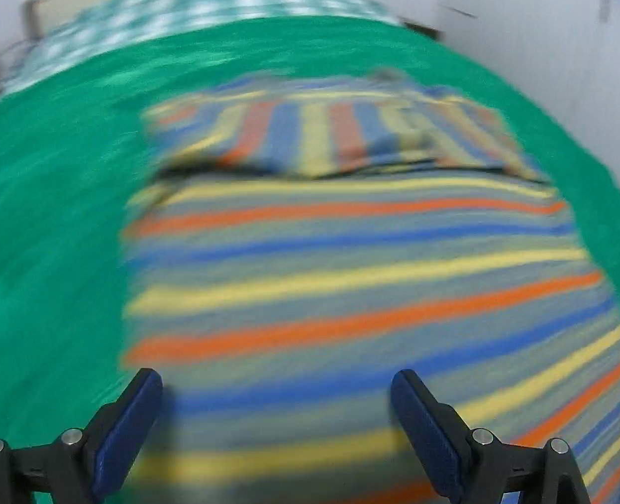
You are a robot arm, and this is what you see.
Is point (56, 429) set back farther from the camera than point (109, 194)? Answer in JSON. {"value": false}
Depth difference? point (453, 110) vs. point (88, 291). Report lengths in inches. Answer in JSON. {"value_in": 6.7}
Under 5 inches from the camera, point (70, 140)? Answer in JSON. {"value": false}
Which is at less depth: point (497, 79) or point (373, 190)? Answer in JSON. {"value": "point (373, 190)"}
